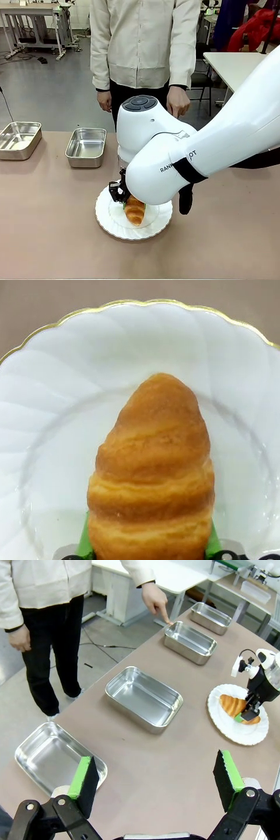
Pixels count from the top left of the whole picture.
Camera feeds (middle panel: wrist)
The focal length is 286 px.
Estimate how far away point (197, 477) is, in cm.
10.8
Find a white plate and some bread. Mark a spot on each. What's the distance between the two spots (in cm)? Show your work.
White plate: pixel (24, 409), depth ≈ 13.1 cm
Bread: pixel (150, 481), depth ≈ 10.5 cm
Difference in the image plane ≈ 6.7 cm
Depth difference = 13.1 − 10.5 = 2.6 cm
Straight-line distance = √(difference in the image plane² + depth difference²) = √(6.7² + 2.6²) = 7.2 cm
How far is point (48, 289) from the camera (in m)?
0.12
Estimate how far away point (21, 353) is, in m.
0.12
